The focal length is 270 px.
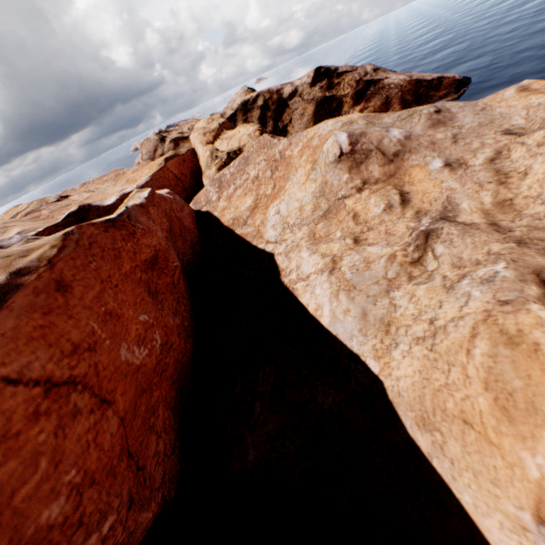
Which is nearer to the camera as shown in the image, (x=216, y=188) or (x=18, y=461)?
(x=18, y=461)

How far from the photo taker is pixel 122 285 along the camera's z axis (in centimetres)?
866

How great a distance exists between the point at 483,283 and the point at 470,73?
52.1 metres

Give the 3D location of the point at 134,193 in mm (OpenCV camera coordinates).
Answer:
(-8359, -4788, 16562)

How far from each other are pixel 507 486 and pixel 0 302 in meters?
11.9

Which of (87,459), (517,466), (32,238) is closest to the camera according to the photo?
(87,459)

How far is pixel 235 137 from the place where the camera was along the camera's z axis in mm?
34500

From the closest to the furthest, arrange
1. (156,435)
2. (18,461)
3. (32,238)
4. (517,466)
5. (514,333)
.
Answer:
1. (18,461)
2. (517,466)
3. (514,333)
4. (156,435)
5. (32,238)

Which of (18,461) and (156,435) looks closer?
(18,461)

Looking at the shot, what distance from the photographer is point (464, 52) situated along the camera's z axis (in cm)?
5366

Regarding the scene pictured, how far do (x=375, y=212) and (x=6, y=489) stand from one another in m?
14.9

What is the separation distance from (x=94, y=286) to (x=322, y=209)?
489 inches

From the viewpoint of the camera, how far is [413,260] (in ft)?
37.0

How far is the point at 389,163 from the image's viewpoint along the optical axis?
47.5ft

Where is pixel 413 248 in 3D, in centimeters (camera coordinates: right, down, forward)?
(592, -102, 1145)

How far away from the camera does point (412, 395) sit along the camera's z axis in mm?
8344

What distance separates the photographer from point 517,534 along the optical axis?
20.1 feet

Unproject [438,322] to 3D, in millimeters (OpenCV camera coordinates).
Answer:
(5331, 1595, 8727)

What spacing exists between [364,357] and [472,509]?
4587 millimetres

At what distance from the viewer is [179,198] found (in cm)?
2169

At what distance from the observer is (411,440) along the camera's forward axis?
804 cm

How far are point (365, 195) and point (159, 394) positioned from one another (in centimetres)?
1318

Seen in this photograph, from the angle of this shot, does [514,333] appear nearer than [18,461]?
No
